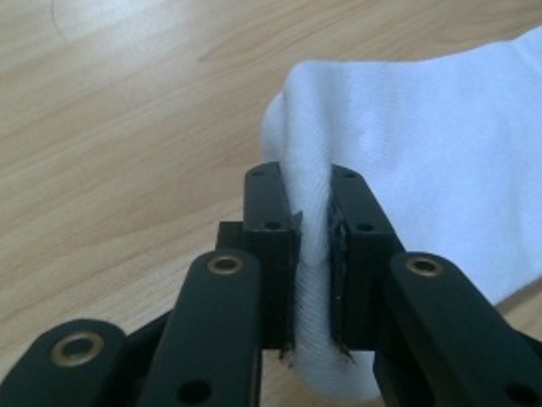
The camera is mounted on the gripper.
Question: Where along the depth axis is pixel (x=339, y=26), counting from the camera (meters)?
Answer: 0.216m

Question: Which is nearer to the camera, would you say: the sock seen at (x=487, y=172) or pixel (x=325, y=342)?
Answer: Pixel (x=325, y=342)

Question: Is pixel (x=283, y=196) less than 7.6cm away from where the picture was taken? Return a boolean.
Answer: False

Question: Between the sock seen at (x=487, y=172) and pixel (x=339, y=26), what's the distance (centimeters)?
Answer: 10.5cm

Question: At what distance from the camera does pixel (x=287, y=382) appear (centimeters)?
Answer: 13.9cm

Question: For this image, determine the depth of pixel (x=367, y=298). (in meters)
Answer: 0.086m

